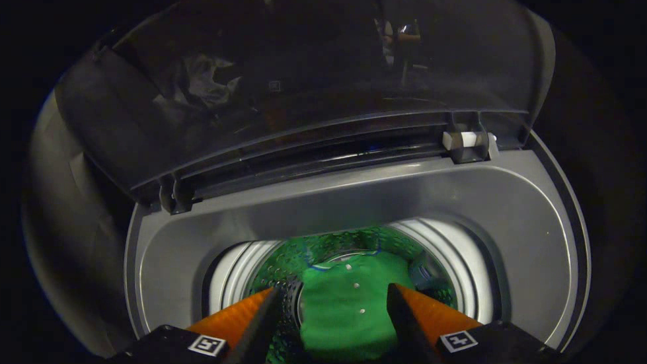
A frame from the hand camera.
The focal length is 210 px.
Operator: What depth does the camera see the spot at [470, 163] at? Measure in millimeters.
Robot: 114 mm
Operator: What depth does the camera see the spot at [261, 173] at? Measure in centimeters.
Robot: 14.5 cm
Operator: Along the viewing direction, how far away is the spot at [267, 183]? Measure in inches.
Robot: 5.5 in
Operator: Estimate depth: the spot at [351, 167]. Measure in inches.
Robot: 5.2 in
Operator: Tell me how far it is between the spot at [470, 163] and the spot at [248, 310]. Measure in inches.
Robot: 6.9 in
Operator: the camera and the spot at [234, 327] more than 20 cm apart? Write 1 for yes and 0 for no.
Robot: 0
